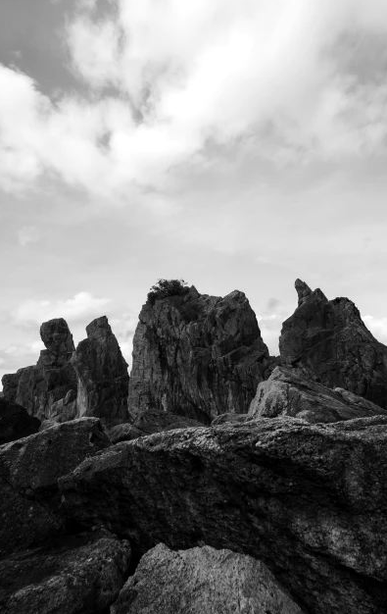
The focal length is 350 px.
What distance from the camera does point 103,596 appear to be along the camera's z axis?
6450 mm

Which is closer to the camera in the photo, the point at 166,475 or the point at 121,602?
the point at 121,602

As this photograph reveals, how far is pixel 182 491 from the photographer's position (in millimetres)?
7648

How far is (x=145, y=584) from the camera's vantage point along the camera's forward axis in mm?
6627

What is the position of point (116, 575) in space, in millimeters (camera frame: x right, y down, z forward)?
(-1573, 5536, 6964)

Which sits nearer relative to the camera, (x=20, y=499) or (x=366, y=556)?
(x=366, y=556)

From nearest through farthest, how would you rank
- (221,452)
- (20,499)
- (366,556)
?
(366,556), (221,452), (20,499)

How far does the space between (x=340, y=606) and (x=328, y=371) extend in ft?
248

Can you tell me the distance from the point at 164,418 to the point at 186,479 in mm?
27294

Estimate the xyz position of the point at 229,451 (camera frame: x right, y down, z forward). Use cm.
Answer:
(76, 308, 715)

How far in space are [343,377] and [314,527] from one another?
7415cm

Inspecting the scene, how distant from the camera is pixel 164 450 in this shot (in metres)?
7.93

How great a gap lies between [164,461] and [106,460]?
6.32 feet

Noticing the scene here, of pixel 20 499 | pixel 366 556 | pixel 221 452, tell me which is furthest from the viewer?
pixel 20 499

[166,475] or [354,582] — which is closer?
[354,582]

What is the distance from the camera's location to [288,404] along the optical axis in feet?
61.8

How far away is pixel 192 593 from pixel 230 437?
2.78 meters

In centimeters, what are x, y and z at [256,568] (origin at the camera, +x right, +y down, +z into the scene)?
(120, 502, 644)

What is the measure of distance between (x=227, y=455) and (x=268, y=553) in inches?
75.7

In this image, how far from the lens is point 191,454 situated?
7.54 meters

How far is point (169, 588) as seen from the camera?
6.37 metres

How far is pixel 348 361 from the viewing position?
244ft

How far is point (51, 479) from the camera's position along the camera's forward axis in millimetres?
10071
